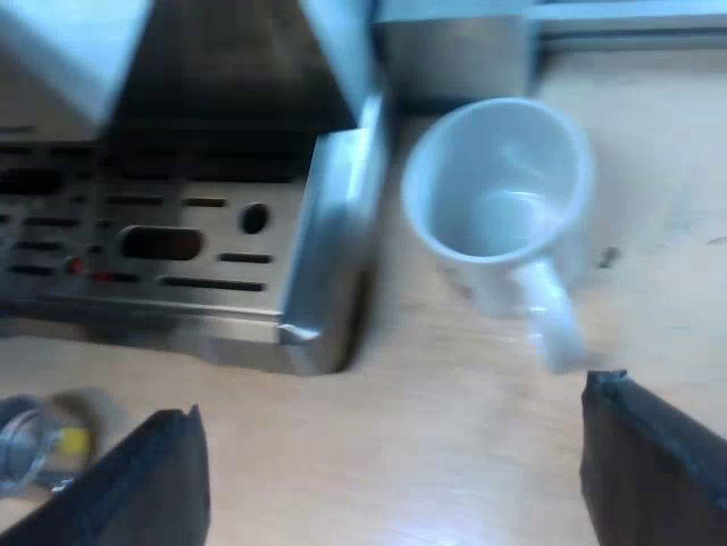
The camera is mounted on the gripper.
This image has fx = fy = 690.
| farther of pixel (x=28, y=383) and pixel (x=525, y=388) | pixel (x=28, y=383) |
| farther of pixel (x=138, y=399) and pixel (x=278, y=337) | pixel (x=138, y=399) |
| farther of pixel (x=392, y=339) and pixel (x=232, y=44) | pixel (x=392, y=339) |
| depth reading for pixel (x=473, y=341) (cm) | 38.7 |
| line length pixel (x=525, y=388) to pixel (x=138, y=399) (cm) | 23.7 |
